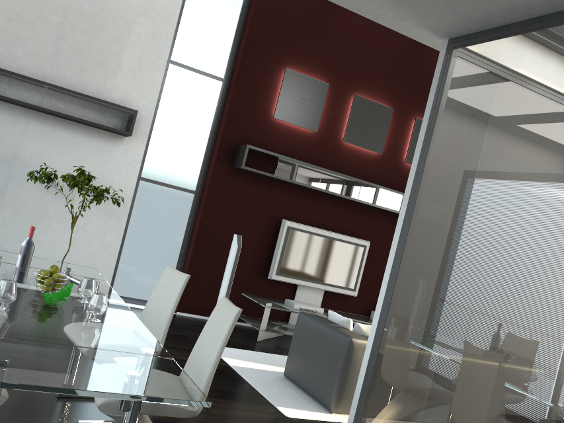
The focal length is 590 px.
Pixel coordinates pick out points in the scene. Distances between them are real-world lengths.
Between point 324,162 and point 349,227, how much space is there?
1.01 m

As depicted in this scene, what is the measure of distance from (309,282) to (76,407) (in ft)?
15.3

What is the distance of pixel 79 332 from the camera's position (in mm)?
2556

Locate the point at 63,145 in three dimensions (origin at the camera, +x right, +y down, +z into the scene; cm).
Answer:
(-248, -75, 658)

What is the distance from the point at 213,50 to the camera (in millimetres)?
7485

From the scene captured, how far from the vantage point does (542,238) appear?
2.58m

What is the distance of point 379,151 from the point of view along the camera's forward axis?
843cm

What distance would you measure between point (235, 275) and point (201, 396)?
219 inches

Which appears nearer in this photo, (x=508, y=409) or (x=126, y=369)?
(x=126, y=369)

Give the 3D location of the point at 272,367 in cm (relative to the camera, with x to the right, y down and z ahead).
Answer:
(-9, 157, 589)

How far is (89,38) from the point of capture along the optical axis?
21.7 feet

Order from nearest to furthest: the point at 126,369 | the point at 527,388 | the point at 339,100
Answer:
the point at 126,369
the point at 527,388
the point at 339,100

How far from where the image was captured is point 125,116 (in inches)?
258

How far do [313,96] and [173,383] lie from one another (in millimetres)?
6149

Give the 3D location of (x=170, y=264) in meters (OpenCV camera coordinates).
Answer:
(-1.43, 0.68, 7.49)

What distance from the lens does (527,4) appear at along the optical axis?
2.79 metres

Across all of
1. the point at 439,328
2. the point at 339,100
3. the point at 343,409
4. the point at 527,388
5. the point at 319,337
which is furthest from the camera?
the point at 339,100

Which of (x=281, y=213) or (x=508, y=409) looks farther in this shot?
(x=281, y=213)

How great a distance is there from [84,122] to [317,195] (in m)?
3.27

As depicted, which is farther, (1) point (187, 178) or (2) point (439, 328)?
(1) point (187, 178)

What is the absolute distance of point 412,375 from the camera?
307cm

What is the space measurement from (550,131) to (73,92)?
5094 mm

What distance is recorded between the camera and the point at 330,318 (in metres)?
5.54
